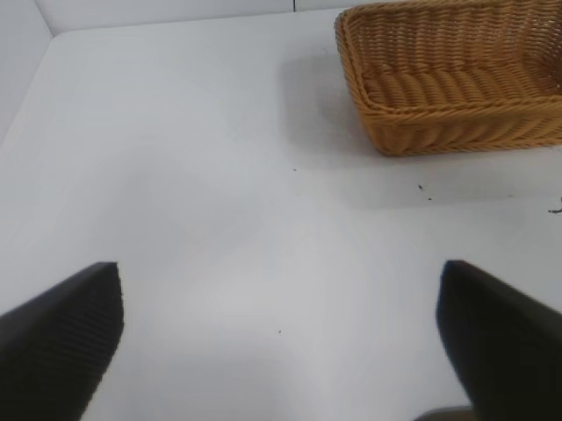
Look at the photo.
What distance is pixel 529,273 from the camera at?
About 0.366 m.

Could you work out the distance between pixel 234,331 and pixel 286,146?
About 0.197 m.

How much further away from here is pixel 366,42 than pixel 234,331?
About 0.152 m.

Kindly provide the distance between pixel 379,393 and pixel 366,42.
About 0.352 m.

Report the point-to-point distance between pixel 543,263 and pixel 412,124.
About 0.155 m.

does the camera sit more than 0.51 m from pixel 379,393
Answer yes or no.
No.

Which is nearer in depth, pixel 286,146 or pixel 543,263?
Pixel 543,263.

